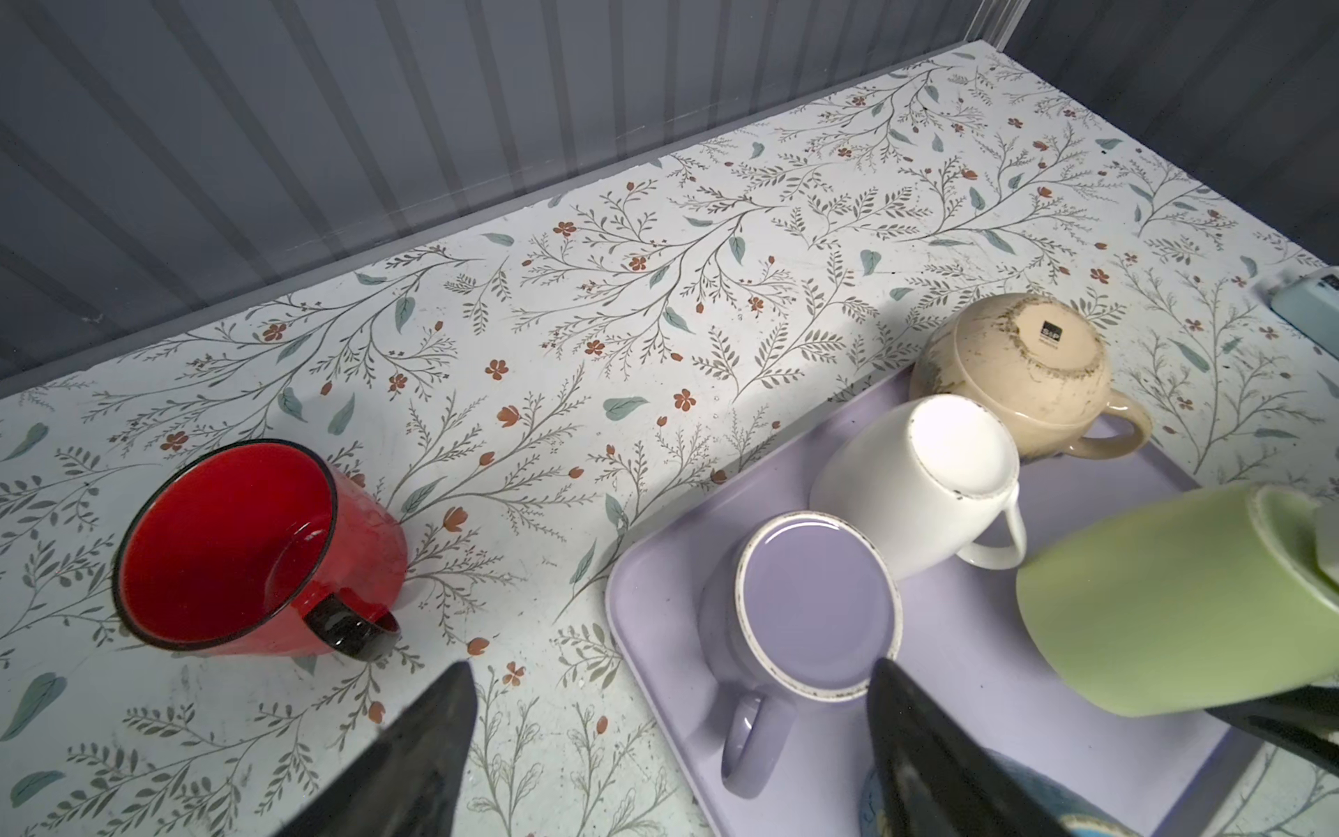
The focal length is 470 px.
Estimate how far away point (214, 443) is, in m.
0.318
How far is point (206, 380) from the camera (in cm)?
33.9
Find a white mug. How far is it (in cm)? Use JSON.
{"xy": [918, 480], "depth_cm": 21.8}
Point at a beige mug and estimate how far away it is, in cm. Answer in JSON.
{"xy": [1015, 353], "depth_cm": 26.7}
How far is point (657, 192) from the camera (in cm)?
44.7
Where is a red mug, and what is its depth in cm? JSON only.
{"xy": [262, 556], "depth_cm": 26.9}
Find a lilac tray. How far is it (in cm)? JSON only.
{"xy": [1127, 762], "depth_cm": 25.5}
